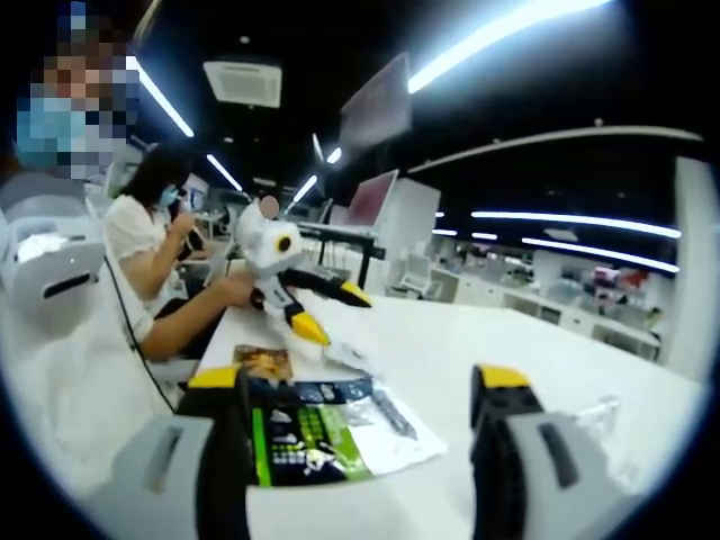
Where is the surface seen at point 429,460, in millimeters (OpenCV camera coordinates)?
(52, 143, 123)

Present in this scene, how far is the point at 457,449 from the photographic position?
13.5 centimetres

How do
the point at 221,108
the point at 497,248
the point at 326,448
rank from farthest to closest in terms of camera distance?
1. the point at 497,248
2. the point at 221,108
3. the point at 326,448

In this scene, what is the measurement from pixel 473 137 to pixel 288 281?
135.84 inches

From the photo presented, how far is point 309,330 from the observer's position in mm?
254

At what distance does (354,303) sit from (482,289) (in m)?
2.64

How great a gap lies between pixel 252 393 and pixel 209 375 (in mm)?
101

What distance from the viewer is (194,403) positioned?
6.3cm

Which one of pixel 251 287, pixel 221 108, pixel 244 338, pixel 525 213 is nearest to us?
pixel 244 338

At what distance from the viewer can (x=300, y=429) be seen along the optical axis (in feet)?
0.46

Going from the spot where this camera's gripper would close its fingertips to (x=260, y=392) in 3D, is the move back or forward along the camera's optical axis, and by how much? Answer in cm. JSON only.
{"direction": "forward", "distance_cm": 4.3}

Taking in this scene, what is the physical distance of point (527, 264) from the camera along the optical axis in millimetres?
4037

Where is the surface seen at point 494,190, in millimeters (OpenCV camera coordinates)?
(2777, -1553, 4045)

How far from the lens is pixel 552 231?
12.361 ft

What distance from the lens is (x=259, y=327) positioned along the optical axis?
0.999 feet

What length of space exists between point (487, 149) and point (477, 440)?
142.49 inches

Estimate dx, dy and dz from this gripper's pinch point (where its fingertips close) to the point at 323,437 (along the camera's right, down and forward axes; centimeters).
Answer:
(-3.6, 6.8, 0.8)

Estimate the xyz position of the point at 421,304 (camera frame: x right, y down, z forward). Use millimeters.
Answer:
(200, 119, 721)

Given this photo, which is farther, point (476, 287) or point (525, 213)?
point (525, 213)

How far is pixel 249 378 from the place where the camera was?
18.5 centimetres

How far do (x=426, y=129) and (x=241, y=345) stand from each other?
11.560 feet

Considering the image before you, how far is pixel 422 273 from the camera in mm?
3178

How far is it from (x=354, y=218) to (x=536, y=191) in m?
4.29

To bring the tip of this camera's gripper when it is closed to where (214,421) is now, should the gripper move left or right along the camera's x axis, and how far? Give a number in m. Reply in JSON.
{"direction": "left", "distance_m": 0.061}

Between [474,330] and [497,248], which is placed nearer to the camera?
[474,330]

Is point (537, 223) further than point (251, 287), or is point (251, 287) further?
point (537, 223)

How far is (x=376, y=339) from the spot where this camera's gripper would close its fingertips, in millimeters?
247
